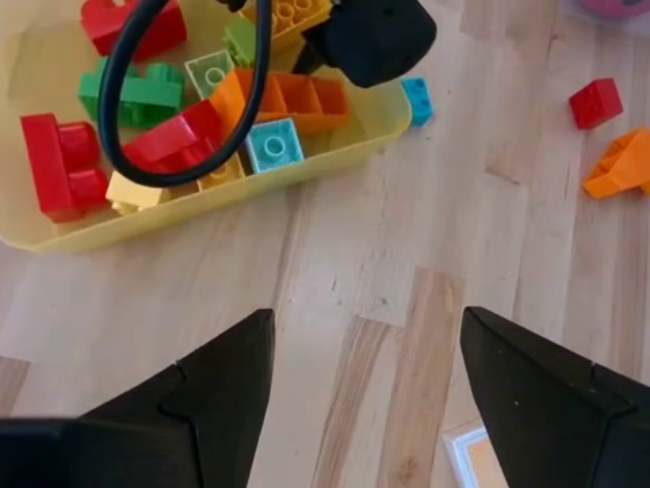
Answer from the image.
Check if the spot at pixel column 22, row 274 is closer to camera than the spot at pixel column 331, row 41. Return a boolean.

false

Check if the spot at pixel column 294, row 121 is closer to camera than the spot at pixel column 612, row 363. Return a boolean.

true

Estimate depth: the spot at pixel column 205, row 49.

34.0 cm

